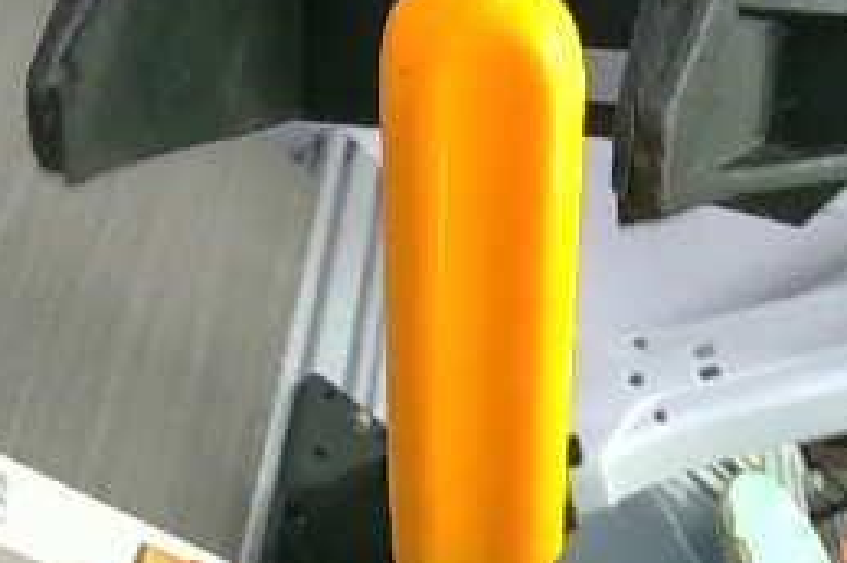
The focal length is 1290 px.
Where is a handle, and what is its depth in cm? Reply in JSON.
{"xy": [482, 325], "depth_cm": 10.5}
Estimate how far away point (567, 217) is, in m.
0.102
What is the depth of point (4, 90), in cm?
57.6
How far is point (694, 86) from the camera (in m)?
0.139
